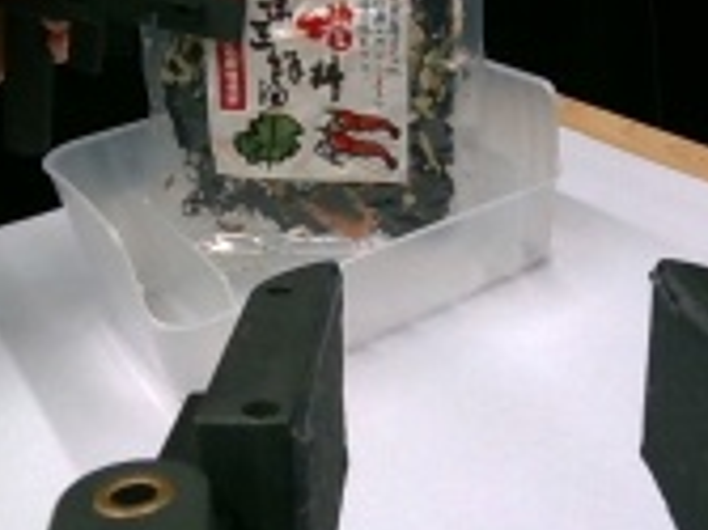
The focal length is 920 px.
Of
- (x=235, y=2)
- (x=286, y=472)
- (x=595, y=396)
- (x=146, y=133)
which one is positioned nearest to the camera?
(x=286, y=472)

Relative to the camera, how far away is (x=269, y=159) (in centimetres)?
46.3

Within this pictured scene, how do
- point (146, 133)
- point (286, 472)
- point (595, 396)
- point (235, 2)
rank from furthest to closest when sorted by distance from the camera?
1. point (146, 133)
2. point (235, 2)
3. point (595, 396)
4. point (286, 472)

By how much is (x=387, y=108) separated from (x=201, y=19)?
0.318ft

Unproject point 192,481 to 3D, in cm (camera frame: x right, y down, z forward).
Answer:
(-1.2, 1.7, 7.1)

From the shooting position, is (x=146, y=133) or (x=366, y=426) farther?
(x=146, y=133)

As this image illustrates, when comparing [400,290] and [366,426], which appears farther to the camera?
[400,290]

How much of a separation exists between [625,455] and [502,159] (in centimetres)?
18.9

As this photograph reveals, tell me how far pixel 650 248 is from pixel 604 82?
119.2cm

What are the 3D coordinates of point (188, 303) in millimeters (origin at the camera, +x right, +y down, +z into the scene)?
(-84, 20, 478)

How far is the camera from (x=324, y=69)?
445mm

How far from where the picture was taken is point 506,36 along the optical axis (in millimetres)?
1631

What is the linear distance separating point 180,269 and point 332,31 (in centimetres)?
14.3

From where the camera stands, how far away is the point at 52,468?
1.302 ft

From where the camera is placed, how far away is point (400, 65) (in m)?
0.45

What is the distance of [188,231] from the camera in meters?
0.48

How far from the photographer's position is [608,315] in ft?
1.44

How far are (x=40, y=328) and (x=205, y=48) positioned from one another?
17.4cm

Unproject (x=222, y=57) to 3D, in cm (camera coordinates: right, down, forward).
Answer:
(-6.2, -9.9, 44.6)

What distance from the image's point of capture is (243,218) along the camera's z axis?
47.9 centimetres

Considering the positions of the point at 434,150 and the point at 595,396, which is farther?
the point at 434,150

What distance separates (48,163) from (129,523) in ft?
1.38

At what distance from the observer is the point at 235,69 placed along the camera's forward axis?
448mm
